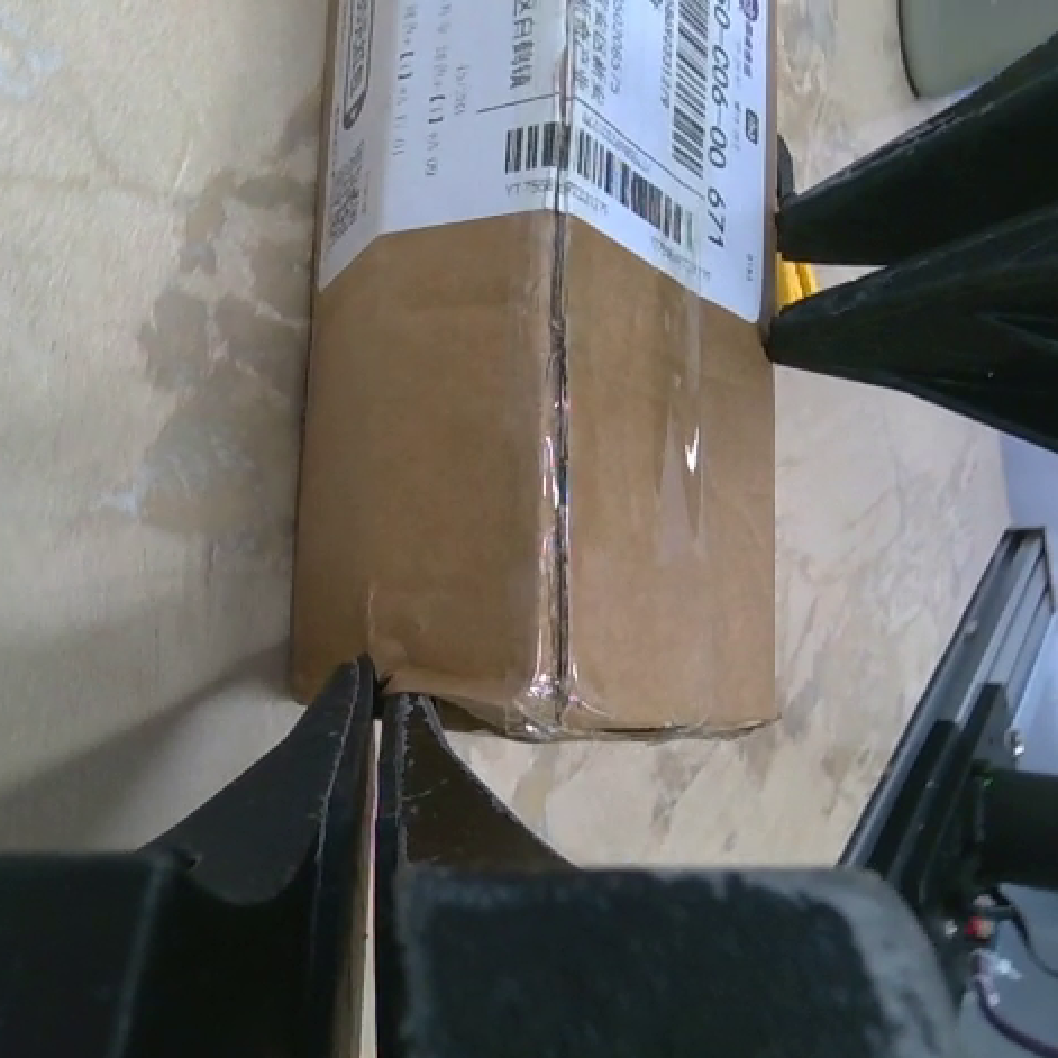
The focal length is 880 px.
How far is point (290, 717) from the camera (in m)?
0.179
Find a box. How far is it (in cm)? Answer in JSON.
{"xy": [537, 515], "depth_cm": 13.0}
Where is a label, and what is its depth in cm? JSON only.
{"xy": [468, 122], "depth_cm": 14.4}
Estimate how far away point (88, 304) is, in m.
0.151
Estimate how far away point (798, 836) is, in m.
0.354
